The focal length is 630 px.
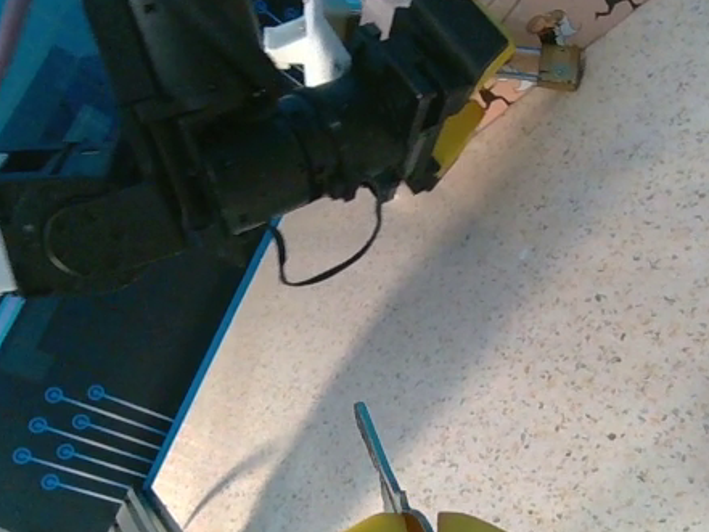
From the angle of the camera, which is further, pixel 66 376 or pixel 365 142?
pixel 66 376

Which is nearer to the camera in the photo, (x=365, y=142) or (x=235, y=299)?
(x=365, y=142)

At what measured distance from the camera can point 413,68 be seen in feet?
1.07

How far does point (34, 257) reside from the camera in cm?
29.7

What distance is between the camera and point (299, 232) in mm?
713

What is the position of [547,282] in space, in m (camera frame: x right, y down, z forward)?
(0.107, 0.009, 0.341)

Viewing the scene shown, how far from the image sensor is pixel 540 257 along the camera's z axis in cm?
35.5

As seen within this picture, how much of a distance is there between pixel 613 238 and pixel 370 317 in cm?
21.7

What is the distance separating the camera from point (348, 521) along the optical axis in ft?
1.25

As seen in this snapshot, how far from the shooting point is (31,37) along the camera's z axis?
0.74 m

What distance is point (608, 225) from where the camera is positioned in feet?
1.06

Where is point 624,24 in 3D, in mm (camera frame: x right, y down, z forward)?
(173, -155, 400)

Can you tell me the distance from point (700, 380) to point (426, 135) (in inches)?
7.39

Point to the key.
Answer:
(378,463)

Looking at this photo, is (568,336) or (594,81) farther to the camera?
(594,81)

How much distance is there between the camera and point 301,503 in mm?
437

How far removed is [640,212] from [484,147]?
0.587 feet

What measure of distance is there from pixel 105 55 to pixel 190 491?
45.8 cm
